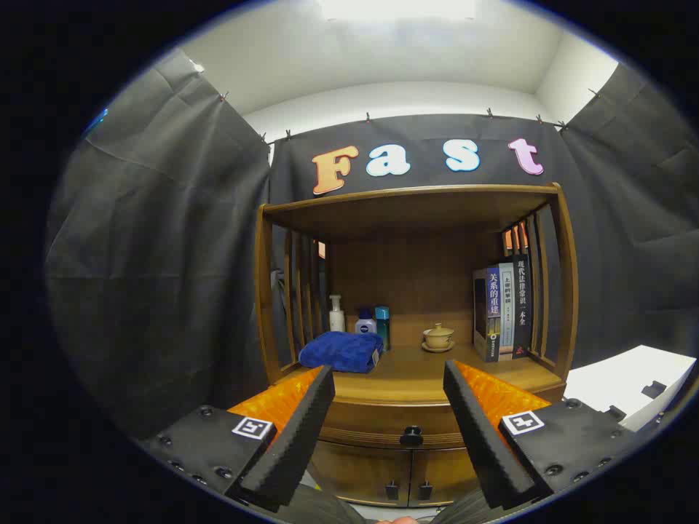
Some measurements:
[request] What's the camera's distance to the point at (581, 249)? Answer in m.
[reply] Maybe 0.840 m.
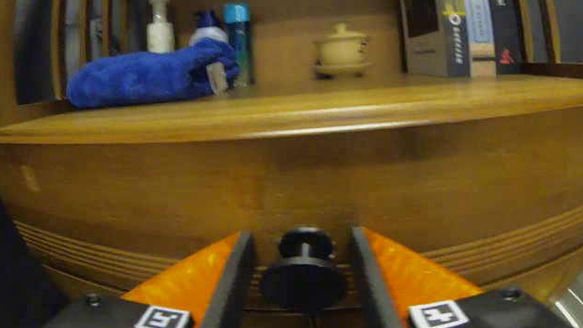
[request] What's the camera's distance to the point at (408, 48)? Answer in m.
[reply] Maybe 0.451 m.
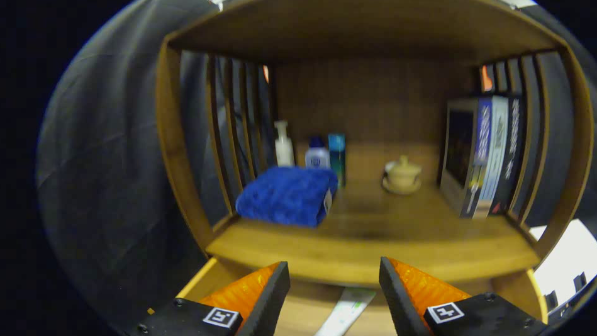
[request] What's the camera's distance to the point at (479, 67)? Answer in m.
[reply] Maybe 0.318 m.
